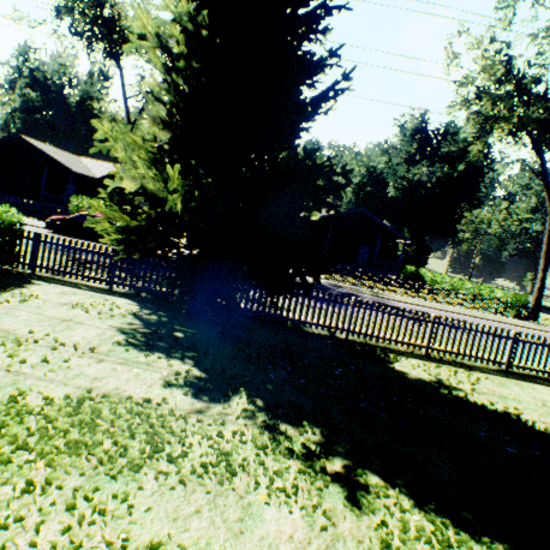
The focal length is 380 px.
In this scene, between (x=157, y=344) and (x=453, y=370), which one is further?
(x=453, y=370)

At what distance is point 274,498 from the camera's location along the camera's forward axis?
4307 mm

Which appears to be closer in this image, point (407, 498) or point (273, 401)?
point (407, 498)

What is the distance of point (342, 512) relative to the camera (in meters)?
4.36

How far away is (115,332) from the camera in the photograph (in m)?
8.27

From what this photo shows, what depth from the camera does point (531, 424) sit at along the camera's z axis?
8197mm

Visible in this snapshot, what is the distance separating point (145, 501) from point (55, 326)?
208 inches

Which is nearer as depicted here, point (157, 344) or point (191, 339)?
point (157, 344)

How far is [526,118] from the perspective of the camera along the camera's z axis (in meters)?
26.0

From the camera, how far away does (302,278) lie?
31.3ft

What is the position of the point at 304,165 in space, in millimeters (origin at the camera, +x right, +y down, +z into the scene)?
(616, -2401, 8246)

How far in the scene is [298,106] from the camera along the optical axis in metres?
8.77

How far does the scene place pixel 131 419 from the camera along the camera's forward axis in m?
4.98

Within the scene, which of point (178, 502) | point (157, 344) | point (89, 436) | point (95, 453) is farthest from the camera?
point (157, 344)

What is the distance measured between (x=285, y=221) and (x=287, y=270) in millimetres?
1261

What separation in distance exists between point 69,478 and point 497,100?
3467cm

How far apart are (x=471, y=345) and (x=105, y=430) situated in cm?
1117

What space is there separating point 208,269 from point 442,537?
7.29 metres

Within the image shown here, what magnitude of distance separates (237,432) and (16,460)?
257 cm

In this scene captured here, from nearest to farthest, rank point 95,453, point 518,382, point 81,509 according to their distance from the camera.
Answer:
point 81,509
point 95,453
point 518,382

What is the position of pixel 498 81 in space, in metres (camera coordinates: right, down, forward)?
(16.11, -14.08, 27.70)

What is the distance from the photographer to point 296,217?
970cm

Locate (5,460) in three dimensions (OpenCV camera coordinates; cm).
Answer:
(-271, 185, 385)
